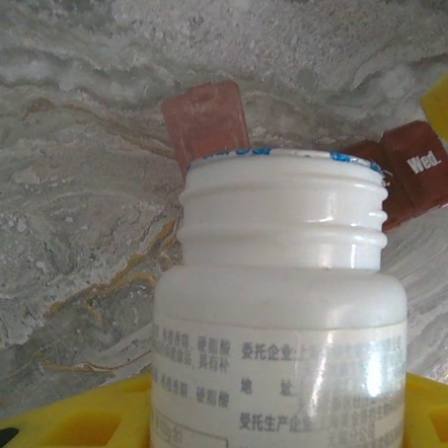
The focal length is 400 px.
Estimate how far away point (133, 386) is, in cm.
7.8
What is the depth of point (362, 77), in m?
0.208
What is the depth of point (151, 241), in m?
0.168
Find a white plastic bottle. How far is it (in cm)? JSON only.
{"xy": [280, 320], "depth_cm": 5.4}
